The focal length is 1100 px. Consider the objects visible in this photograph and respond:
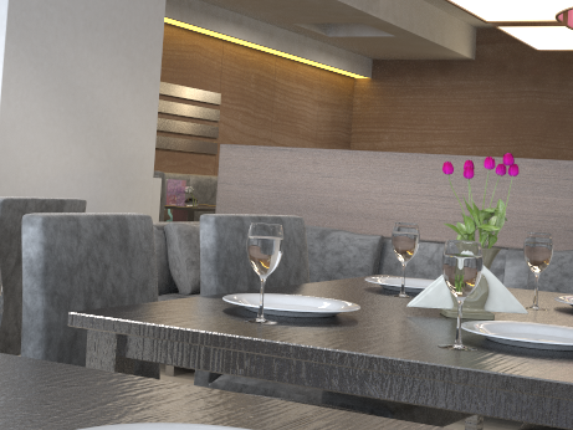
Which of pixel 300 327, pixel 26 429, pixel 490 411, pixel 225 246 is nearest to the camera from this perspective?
pixel 26 429

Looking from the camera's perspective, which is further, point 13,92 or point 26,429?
point 13,92

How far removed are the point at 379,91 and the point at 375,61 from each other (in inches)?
12.5

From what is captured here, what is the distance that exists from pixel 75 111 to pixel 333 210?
4.34 ft

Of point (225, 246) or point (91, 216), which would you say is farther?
point (225, 246)

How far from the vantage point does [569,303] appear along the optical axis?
6.71 feet

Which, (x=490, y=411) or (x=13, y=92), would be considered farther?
(x=13, y=92)

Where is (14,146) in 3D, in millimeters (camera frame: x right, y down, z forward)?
(-1212, -307, 4862)

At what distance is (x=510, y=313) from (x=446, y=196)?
3.03m

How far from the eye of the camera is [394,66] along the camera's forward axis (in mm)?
11286

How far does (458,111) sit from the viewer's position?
1098cm

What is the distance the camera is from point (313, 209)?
5.22 meters

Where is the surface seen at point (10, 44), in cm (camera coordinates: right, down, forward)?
(-122, -75, 478)

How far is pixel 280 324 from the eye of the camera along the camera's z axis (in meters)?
1.57

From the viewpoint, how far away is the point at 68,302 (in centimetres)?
177

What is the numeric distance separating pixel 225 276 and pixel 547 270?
2.48 meters

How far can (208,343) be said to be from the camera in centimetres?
145

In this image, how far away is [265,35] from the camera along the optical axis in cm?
923

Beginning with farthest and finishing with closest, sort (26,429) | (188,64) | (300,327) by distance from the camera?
(188,64) > (300,327) > (26,429)

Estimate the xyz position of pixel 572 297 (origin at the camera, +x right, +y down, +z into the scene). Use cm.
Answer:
(55, 16, 217)

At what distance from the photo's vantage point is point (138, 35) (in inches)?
223

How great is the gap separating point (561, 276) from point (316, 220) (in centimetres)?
126

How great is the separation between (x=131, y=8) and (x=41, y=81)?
81 centimetres
